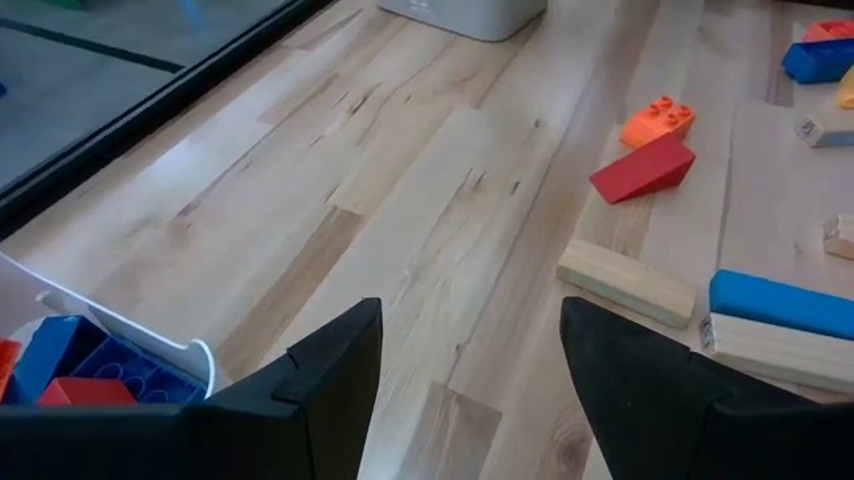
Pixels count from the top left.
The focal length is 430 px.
Scanning the image from left to right, would you reach the blue block at 749,298 after or before the gripper?
=> after
Turning the image 90 degrees counterclockwise, in which half would the orange block at 665,118 land, bottom or top?
=> top
Someone facing the camera is told to glance toward the blue block at 749,298. With 12 o'clock straight ahead, should they glance nearer 9 o'clock or 3 o'clock?
=> 9 o'clock
